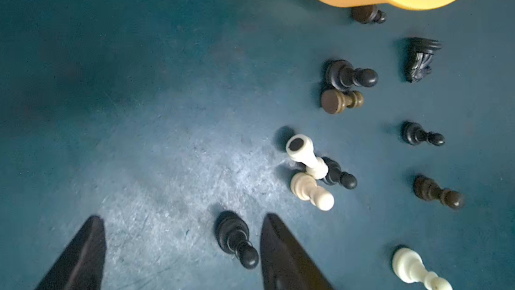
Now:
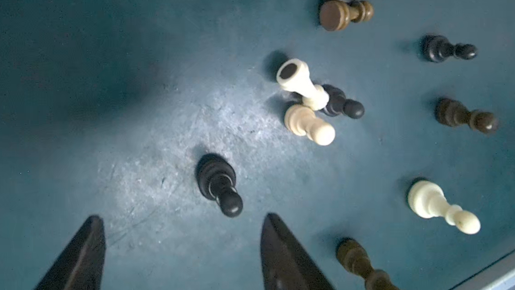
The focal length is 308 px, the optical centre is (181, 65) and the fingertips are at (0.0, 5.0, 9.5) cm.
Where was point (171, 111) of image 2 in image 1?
[198, 170]
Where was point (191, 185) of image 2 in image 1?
[210, 238]
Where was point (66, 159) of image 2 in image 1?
[108, 206]
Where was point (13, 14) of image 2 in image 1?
[80, 81]
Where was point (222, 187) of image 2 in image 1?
[239, 241]
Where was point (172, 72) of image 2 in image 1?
[202, 137]
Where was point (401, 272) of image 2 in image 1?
out of view
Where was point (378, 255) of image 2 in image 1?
out of view
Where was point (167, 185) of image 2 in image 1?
[190, 237]
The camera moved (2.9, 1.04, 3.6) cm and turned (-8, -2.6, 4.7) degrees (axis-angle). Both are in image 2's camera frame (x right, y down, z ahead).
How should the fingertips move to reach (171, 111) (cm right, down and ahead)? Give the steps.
Match in image 1: (198, 170)
Lens distortion: small
Corrected for the turn = (198, 170) rotated by (8, 2.6, -4.7) degrees = (218, 122)
Shift in x = 218 - 171 = 47 px
Pixels from centre = 218 - 181 = 37 px
Depth = (focal length · move right - pixels from centre · move ahead) / shift = (308 · 2.9 - 37 · 3.6) / 47 = (893.2 - 133.2) / 47 = 760 / 47 = 16.2 cm
Right of the camera = (x - centre x) · depth / focal length = (171 - 181) · 16.2 / 308 = -0.5 cm
Down from the camera = (y - centre y) · depth / focal length = (111 - 65) · 16.2 / 308 = 2.4 cm
From the fingertips = (right, down, depth) - fingertips = (-0.5, 2.4, 16.2) - (0.0, 5.0, 9.5) = (-0.5, -2.6, 6.7) cm
Would closing now pinch that exact spot? no
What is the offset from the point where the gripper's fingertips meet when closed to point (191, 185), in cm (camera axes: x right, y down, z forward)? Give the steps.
Match in image 1: (210, 238)
Lens distortion: small
Corrected for the turn = (210, 238) rotated by (8, 2.6, -4.7) degrees = (233, 183)
Shift in x = 233 - 191 = 42 px
Pixels from centre = 233 - 181 = 52 px
Depth = (focal length · move right - pixels from centre · move ahead) / shift = (308 · 2.9 - 52 · 3.6) / 42 = (893.2 - 187.2) / 42 = 706 / 42 = 16.8 cm
Right of the camera ≈ 0.5 cm
Down from the camera ≈ 6.1 cm
From the fingertips = (right, down, depth) - fingertips = (0.5, 6.1, 16.8) - (0.0, 5.0, 9.5) = (0.5, 1.1, 7.3) cm
Would closing now pinch that exact spot? no
